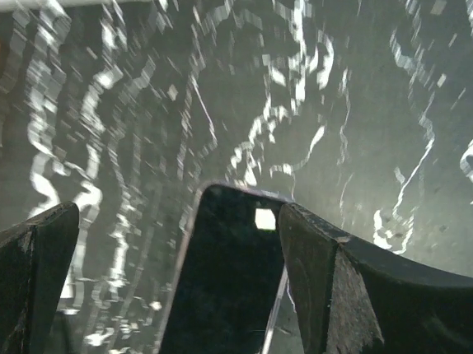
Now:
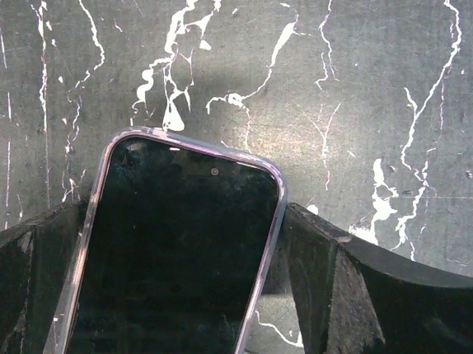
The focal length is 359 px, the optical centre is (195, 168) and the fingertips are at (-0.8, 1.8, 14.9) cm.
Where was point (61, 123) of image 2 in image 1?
[188, 175]
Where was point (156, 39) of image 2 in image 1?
[244, 133]
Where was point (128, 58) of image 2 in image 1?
[228, 143]
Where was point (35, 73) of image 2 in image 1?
[178, 147]
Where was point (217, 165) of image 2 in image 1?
[265, 206]
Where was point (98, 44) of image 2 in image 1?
[213, 135]
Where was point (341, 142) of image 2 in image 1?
[352, 199]
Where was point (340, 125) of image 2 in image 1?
[352, 189]
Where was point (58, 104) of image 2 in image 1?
[188, 164]
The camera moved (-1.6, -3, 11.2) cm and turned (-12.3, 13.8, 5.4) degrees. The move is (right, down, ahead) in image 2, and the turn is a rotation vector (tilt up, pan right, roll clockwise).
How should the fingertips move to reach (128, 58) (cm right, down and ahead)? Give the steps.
Match in image 1: (228, 143)
Lens distortion: small
Corrected for the turn = (228, 143) rotated by (12.3, -13.8, -5.4) degrees = (134, 63)
Disparity in x = 134 - 128 = 6 px, too small to triangulate
Estimated depth ≈ 14.9 cm
Right of the camera = (x - centre x) * depth / focal length = (128 - 195) * 14.9 / 359 = -2.8 cm
Down from the camera = (y - centre y) * depth / focal length = (58 - 168) * 14.9 / 359 = -4.6 cm
From the fingertips = (right, down, depth) - fingertips = (-2.8, -4.6, 14.9) - (-0.8, 1.8, 14.9) = (-2.0, -6.4, 0.0) cm
Between the fingers? no
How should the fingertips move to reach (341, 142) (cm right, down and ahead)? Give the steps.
Match in image 1: (352, 199)
Lens distortion: small
Corrected for the turn = (352, 199) rotated by (12.3, -13.8, -5.4) degrees = (256, 112)
Disparity in x = 256 - 341 = -85 px
Pixels from centre = 256 - 195 = 61 px
Depth = (focal length * move right - pixels from centre * move ahead) / disparity = (359 * (-1.6) - 61 * 11.2) / (-85) = (-574.4 - 683.2) / (-85) = -1257.6 / (-85) = 14.8 cm
Right of the camera = (x - centre x) * depth / focal length = (341 - 195) * 14.8 / 359 = 6.0 cm
Down from the camera = (y - centre y) * depth / focal length = (142 - 168) * 14.8 / 359 = -1.1 cm
From the fingertips = (right, down, depth) - fingertips = (6.0, -1.1, 14.8) - (-0.8, 1.8, 14.9) = (6.8, -2.9, -0.1) cm
Between the fingers? no
